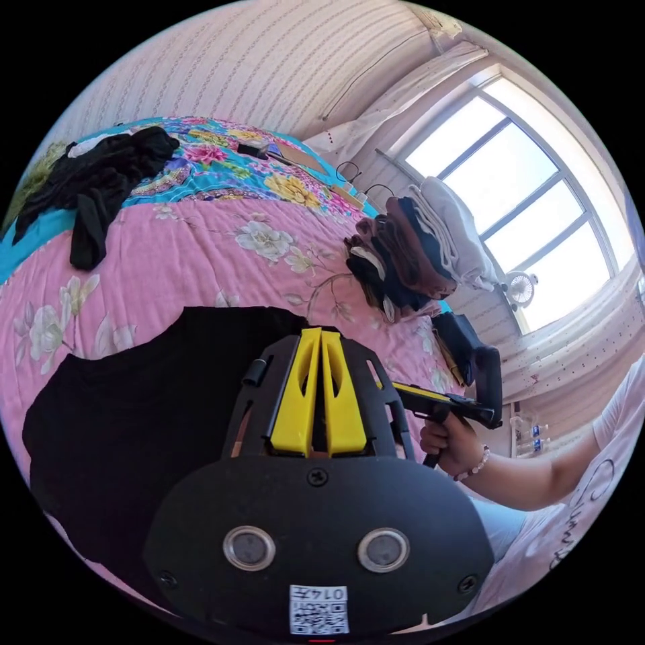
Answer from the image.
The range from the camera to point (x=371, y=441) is 61 mm.
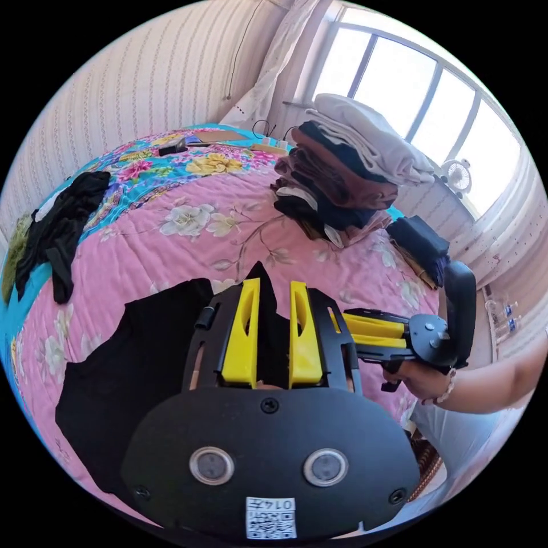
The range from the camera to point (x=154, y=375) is 177 mm.
